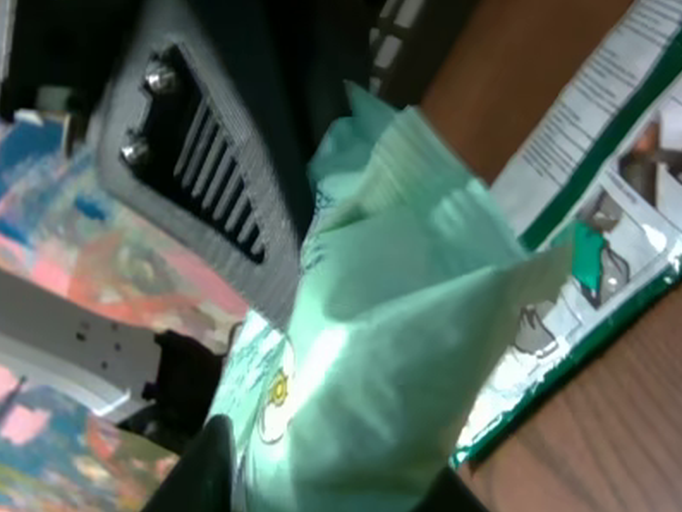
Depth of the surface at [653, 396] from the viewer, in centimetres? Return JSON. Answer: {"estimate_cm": 23.9}
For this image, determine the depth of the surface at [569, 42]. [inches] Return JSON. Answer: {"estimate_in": 13.7}
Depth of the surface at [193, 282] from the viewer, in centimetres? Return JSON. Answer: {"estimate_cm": 113.1}
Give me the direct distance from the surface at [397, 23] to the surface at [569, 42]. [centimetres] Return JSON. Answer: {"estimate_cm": 15.1}
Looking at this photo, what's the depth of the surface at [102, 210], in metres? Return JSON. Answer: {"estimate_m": 0.999}
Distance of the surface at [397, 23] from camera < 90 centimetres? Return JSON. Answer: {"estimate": true}
